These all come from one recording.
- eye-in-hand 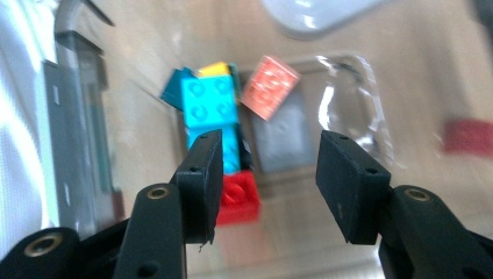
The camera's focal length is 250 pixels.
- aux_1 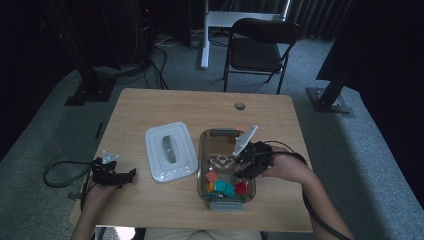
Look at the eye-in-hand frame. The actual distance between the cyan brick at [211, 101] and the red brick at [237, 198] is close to 7 cm.
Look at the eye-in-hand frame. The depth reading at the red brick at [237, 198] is 17 cm.
